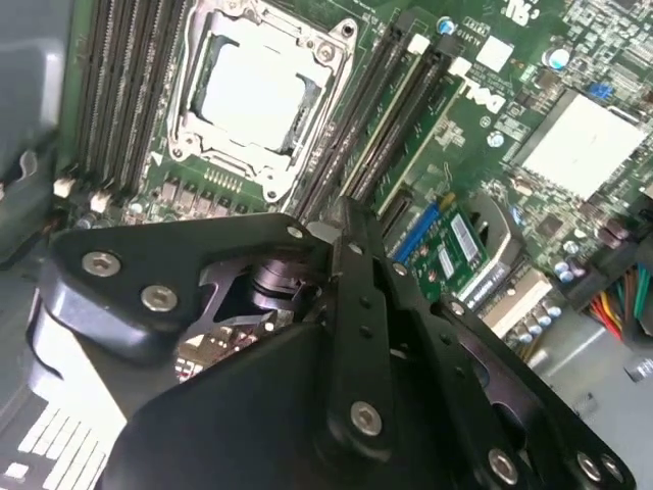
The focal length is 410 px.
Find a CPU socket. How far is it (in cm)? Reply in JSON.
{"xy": [261, 76], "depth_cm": 19.2}
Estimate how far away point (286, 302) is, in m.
0.11
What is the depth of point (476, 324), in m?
0.12
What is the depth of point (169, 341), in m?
0.07
